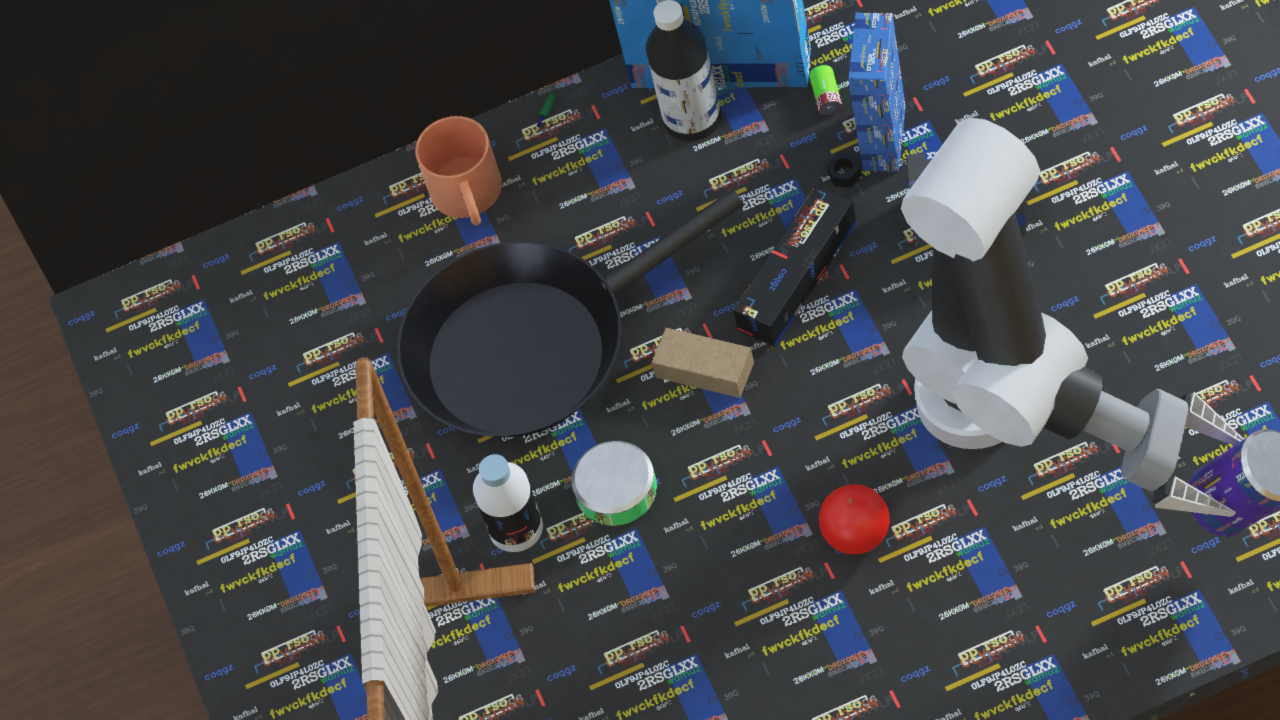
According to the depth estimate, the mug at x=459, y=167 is 3.9 meters from the camera.
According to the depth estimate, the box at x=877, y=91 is 3.7 meters from the camera.
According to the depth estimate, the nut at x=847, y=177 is 3.8 meters from the camera.
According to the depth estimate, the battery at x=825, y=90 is 3.8 meters from the camera.
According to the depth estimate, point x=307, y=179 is 4.2 meters from the camera.
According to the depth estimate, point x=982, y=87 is 3.8 meters from the camera.
